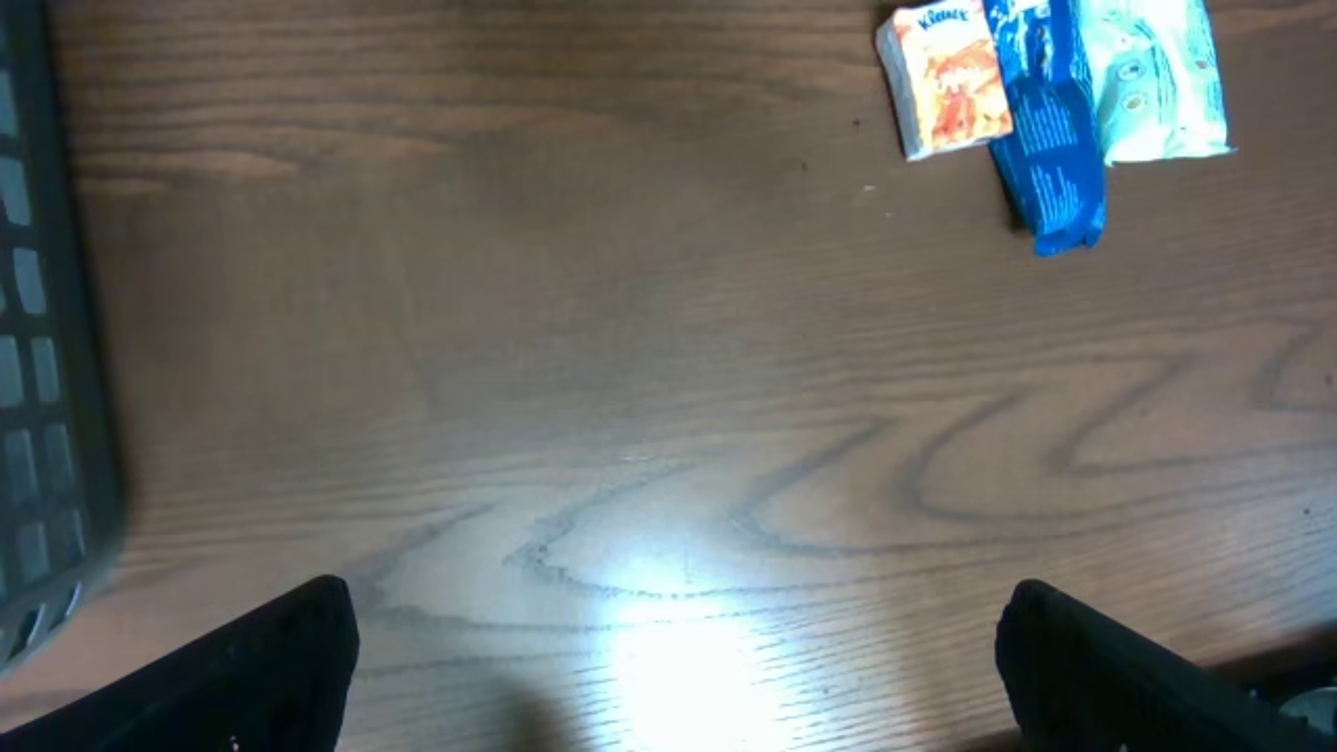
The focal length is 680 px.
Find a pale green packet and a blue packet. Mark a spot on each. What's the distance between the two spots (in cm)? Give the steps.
Pale green packet: pixel (1143, 34), depth ≈ 37.2 cm
Blue packet: pixel (1047, 157), depth ≈ 36.4 cm
Gap in the image plane ≈ 9.2 cm
Depth gap = 37.2 − 36.4 = 0.8 cm
Total distance = √(gap in the image plane² + depth gap²) = √(9.2² + 0.8²) = 9.2 cm
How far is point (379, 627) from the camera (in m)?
0.344
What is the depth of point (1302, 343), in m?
0.425
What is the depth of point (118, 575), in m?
0.323
